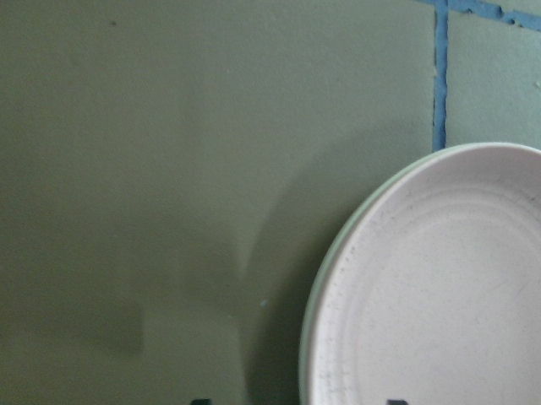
[INFO] lens-to-spot at pixel (85, 158) distance: 180 millimeters.
[INFO] lens-to-spot at pixel (106, 112) distance: 182 millimeters.
[INFO] the spot at pixel (503, 383) camera distance: 230 millimeters.
